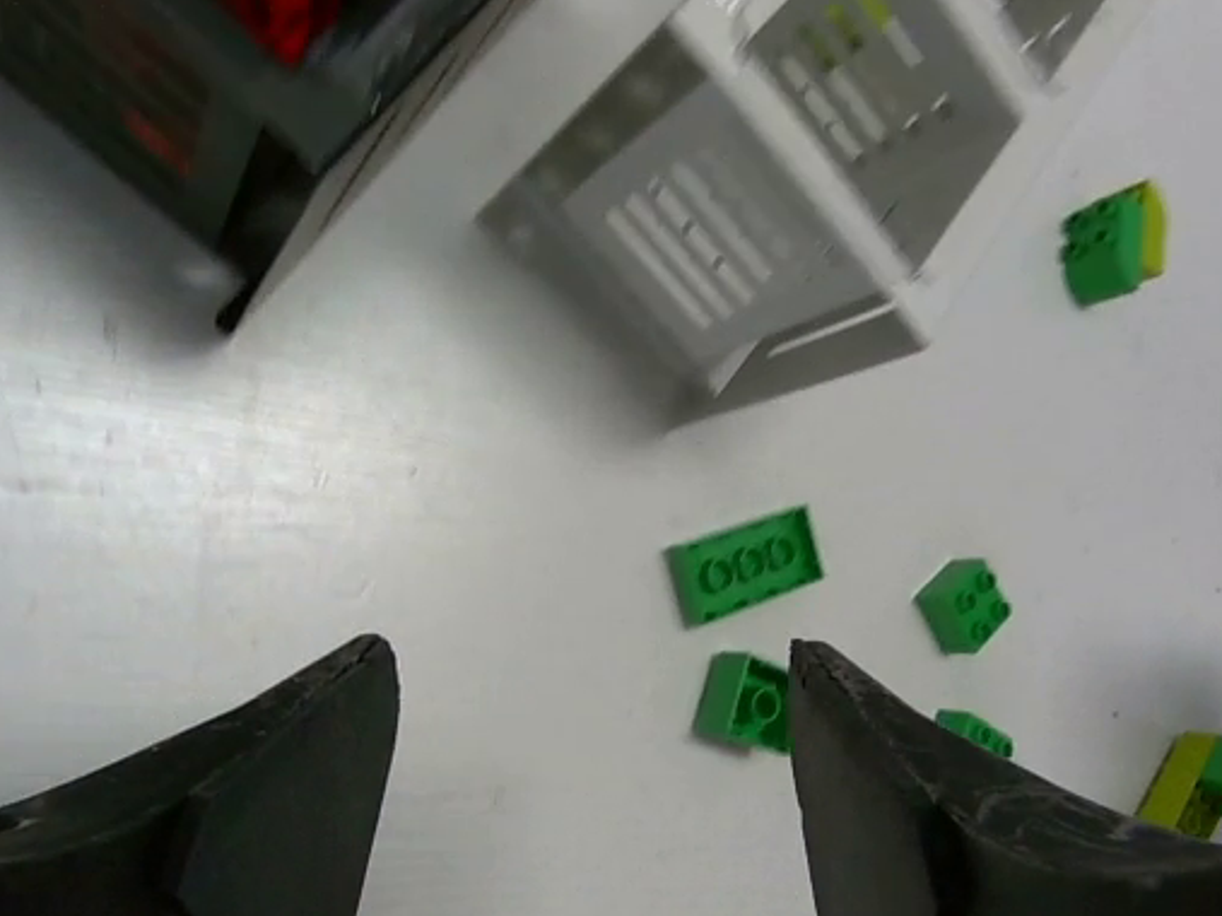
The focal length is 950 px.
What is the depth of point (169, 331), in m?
0.282
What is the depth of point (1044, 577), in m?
0.477
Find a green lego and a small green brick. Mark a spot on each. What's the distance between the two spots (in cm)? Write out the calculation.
Green lego: at (729, 570), depth ~ 36.7 cm
Small green brick: at (741, 712), depth ~ 36.0 cm
Offset across the image ~ 5.4 cm
Depth offset = 36.7 - 36.0 = 0.7 cm
Distance = sqrt(offset across the image**2 + depth offset**2) = sqrt(5.4**2 + 0.7**2) = 5.4 cm
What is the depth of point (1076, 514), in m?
0.492
